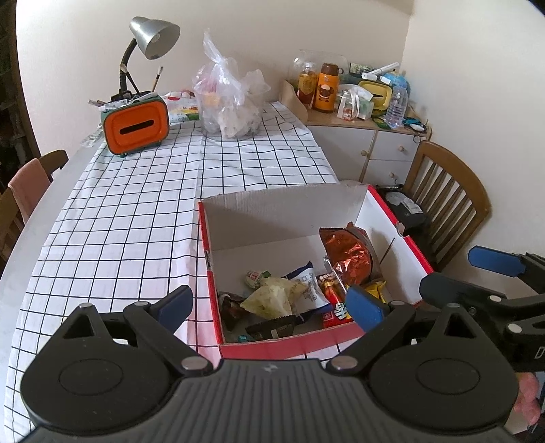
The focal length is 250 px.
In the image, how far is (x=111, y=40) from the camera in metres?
0.654

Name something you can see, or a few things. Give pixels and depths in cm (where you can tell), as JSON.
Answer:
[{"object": "red cardboard box", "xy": [290, 211], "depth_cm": 40.2}, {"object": "full clear plastic bag", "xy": [228, 102]}, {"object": "red packet", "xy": [332, 290], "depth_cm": 33.4}, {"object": "cabinet", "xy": [358, 143], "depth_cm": 88.0}, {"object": "wooden chair", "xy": [446, 201], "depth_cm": 84.6}, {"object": "pale green packet", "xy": [272, 296], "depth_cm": 29.2}]

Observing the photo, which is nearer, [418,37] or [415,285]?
[415,285]

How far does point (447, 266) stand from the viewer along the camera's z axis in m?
0.808

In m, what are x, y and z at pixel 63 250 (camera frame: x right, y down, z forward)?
(-0.404, 0.046, 0.378)

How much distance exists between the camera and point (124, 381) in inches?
1.82

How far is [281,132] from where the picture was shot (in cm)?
76.8

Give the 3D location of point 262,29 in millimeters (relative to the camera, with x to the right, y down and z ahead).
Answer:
(-27, -784, 785)

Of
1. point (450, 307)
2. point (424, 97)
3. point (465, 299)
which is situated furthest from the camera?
point (424, 97)

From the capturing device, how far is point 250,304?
296 mm

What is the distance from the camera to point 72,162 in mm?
602

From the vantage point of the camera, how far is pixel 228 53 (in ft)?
2.738

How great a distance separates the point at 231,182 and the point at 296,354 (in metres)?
0.393

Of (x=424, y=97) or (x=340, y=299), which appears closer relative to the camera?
(x=340, y=299)

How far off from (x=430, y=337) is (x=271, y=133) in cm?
76.5

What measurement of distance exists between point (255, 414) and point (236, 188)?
51.7 centimetres

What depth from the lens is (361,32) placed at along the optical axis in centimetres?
83.3

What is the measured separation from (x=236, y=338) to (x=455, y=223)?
90.9cm
